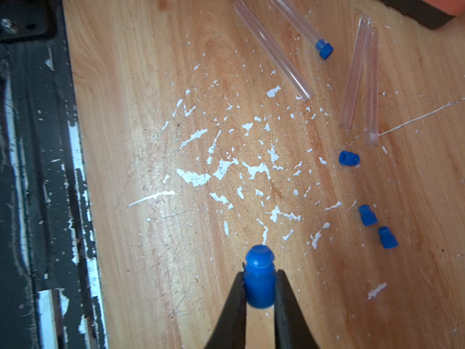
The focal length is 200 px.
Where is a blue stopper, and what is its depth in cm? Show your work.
Location: (260, 274)
Opposite edges: (244, 275), (275, 277)
Size in pixels = √((275 - 244)² + (277 - 275)²) = 31 px
True size ≈ 1.4 cm
Distance from the camera = focal length · true size / size in pixels = 200 · 1.4 / 31 = 9.0 cm
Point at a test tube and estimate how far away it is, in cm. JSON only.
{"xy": [252, 23], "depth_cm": 25.5}
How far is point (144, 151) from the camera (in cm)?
22.5
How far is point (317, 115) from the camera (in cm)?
24.9
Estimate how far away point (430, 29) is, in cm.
28.0
